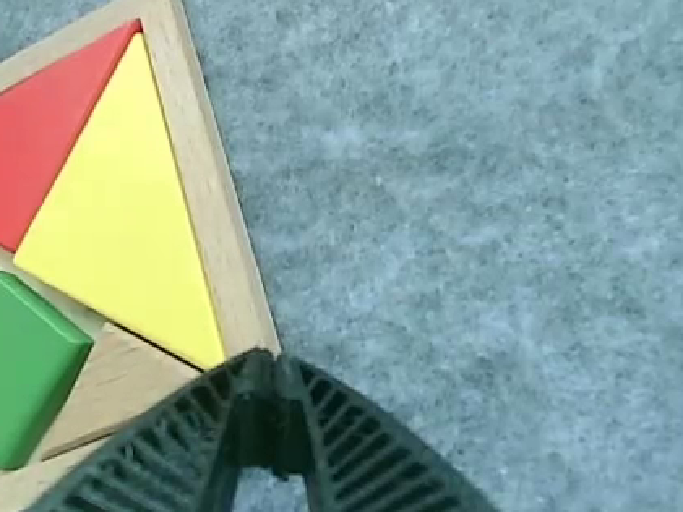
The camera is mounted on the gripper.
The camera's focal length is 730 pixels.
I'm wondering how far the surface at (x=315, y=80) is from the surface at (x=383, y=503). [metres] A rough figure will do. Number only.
0.11
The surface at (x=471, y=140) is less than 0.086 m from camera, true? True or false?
false
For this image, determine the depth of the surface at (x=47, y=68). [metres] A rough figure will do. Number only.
0.19
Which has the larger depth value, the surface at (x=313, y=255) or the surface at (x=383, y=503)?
surface at (x=313, y=255)
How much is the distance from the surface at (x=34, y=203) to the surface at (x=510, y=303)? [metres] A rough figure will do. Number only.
0.12
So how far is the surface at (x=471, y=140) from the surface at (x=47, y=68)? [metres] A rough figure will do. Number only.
0.11
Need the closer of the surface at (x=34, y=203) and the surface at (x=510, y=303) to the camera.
surface at (x=510, y=303)
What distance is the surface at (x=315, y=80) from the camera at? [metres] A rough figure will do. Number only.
0.18
